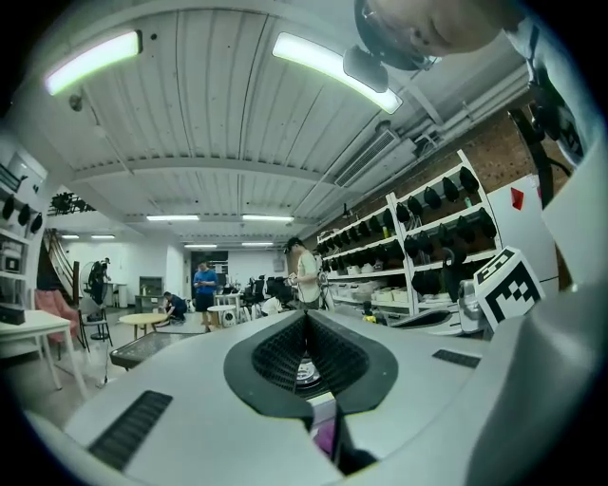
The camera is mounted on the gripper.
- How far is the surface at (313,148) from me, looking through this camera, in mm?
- about 2021 mm
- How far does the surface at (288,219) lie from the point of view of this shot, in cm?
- about 357.8 cm
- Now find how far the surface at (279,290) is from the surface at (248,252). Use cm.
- about 183.5 cm
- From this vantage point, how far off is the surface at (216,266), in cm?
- about 469.1 cm
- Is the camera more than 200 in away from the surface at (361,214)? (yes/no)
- no
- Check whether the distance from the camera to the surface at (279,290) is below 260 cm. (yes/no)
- no
